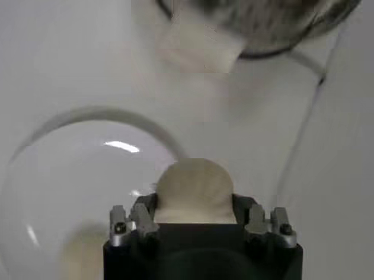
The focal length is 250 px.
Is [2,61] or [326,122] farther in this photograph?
[326,122]

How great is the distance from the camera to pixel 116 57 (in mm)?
464

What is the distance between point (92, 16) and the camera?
446 mm

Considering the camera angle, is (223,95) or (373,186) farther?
(223,95)

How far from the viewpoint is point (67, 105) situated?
0.45m

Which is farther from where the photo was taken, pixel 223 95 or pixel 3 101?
pixel 223 95

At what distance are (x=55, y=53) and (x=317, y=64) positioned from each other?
545mm

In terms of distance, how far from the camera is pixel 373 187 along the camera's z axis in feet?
1.26

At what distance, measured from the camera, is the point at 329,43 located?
577mm

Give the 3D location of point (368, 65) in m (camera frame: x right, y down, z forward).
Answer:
(0.363, -0.149, 0.503)

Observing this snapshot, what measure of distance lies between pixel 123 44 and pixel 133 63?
0.04m

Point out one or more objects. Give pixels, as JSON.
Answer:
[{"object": "bun", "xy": [195, 190]}]

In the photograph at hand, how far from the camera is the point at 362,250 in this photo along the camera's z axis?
35.8 centimetres

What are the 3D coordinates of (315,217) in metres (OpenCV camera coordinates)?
(0.216, 0.131, 0.419)

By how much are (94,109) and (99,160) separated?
0.10 metres

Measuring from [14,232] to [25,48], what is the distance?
1.047 feet

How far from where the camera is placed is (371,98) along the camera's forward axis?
461 mm

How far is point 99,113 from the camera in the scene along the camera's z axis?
18.23 inches
